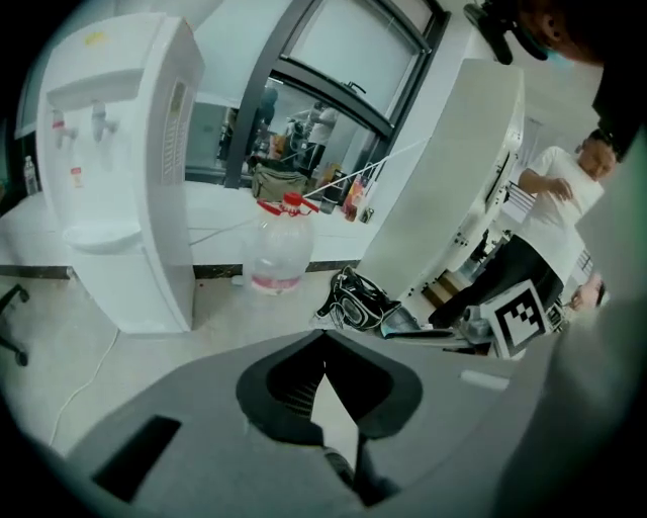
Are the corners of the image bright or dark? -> The corners of the image are dark.
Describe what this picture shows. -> A wide-angle view from a gripper shows an indoor room with a white water dispenser, a clear plastic jug with a red top on the floor, a window, and a person in a white shirt on the right.
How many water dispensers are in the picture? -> There is one water dispenser.
Guess how far the red cap @ x=292, y=199 is from the lens. [meters] -> 0.457
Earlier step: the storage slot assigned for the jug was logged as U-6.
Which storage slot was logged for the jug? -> The jug's storage slot was logged as U-6.
